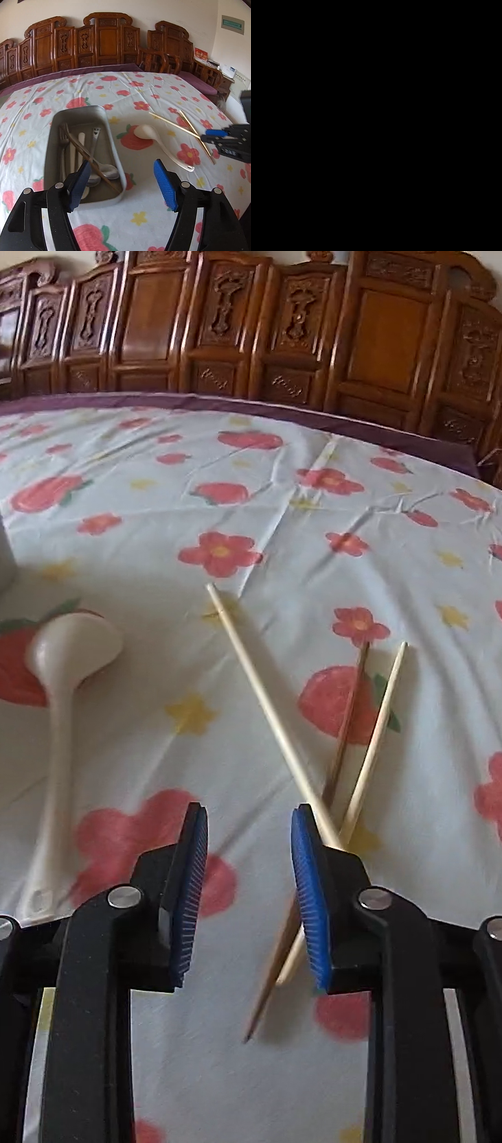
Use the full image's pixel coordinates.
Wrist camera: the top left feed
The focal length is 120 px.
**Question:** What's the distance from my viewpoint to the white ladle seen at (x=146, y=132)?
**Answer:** Approx. 271 millimetres

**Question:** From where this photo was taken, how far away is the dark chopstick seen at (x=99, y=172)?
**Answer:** Approx. 193 millimetres

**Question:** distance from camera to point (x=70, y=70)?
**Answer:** Approx. 967 millimetres

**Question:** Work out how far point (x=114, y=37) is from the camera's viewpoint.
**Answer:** Approx. 998 millimetres

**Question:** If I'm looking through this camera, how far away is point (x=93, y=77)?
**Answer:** Approx. 547 millimetres

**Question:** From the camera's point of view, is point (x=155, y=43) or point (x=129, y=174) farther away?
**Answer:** Point (x=155, y=43)

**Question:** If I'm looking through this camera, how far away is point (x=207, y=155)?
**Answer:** Approx. 250 millimetres

